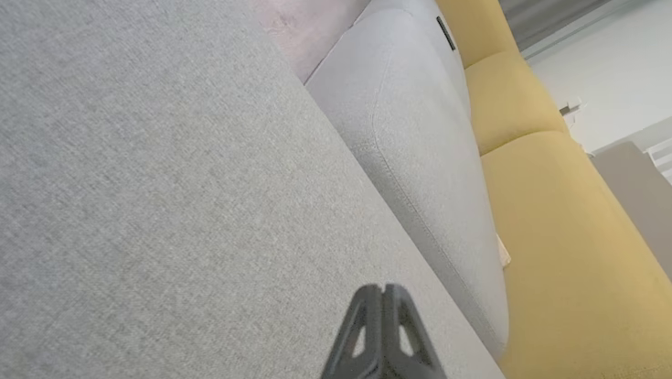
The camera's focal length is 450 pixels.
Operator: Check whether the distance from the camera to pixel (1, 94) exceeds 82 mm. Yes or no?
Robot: yes
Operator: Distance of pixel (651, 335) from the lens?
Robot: 742 mm
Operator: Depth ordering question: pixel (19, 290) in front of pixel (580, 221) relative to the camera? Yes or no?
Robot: yes
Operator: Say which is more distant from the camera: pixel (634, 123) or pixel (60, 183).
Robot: pixel (634, 123)
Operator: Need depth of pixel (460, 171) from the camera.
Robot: 924 mm
